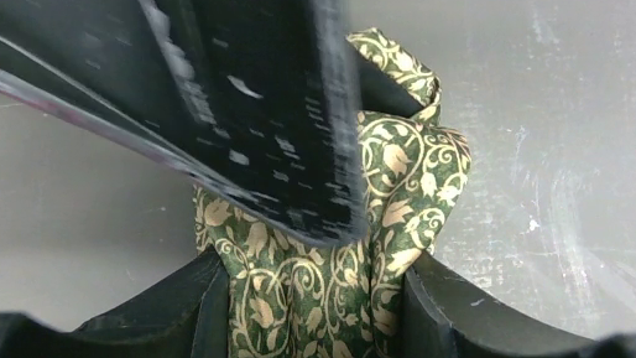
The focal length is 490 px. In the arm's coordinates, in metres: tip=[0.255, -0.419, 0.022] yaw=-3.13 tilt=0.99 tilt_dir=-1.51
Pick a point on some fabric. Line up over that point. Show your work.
Fabric: pixel (314, 312)
Going straight down, the gripper lands at: (317, 232)
Offset right in the picture ~ 0.004 m
Offset up in the picture ~ -0.016 m
Picture right, in the arm's axes = (cos(yaw), sin(yaw)) = (cos(-3.13), sin(-3.13)) = (-1.000, -0.012)
Picture up, in the arm's axes = (-sin(yaw), cos(yaw)) = (0.012, -1.000)
Move = offset right * picture right + offset up * picture up = 0.004 * (-1.000, -0.012) + (-0.016) * (0.012, -1.000) = (-0.004, 0.016) m
Goal = tip + move = (0.255, -0.419) + (-0.004, 0.016) = (0.251, -0.403) m
Length of the move = sqrt((-0.004)**2 + 0.016**2) = 0.016 m
Lined up already (within 0.02 m)? 0.016 < 0.02, so yes
